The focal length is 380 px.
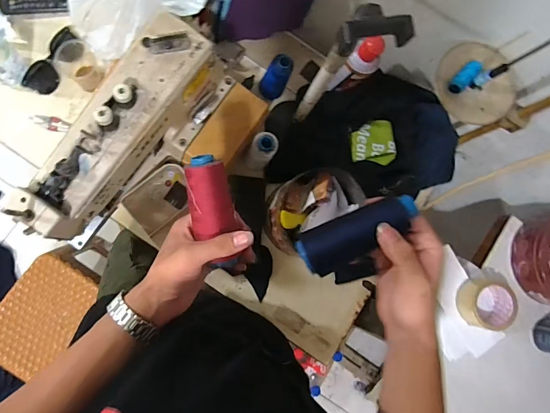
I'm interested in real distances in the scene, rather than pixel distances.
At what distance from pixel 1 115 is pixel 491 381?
111.7 centimetres

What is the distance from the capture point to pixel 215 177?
384 millimetres

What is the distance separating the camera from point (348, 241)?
38.8 centimetres

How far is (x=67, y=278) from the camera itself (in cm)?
89.7

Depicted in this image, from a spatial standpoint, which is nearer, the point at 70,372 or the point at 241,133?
the point at 70,372

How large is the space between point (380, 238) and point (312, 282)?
39.8cm

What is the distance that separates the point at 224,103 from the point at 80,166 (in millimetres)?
269

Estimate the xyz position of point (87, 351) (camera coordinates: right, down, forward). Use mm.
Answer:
(-187, 143, 353)

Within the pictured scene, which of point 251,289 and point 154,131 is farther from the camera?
point 251,289

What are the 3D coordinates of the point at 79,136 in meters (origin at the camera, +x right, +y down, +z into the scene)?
(-0.243, -0.087, 0.439)

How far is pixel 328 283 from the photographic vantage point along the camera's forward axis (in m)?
0.755

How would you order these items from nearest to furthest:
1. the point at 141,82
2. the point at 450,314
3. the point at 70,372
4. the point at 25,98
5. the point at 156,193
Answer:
the point at 70,372 → the point at 141,82 → the point at 156,193 → the point at 25,98 → the point at 450,314

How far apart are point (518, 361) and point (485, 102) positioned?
1.781 feet

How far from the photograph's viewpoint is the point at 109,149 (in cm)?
44.3

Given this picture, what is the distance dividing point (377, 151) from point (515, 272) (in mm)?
391

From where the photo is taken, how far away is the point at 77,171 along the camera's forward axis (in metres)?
0.430

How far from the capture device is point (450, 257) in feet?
2.639

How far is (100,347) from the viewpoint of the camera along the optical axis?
0.356 meters

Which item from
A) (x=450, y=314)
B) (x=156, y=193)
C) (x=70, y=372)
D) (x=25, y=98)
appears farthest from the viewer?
(x=450, y=314)

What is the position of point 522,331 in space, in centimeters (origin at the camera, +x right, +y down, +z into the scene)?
(48.5, 24.8, 80.7)

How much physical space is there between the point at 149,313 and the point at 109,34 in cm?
52.5

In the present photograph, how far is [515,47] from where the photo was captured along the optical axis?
0.575 metres

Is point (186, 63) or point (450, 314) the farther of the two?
point (450, 314)
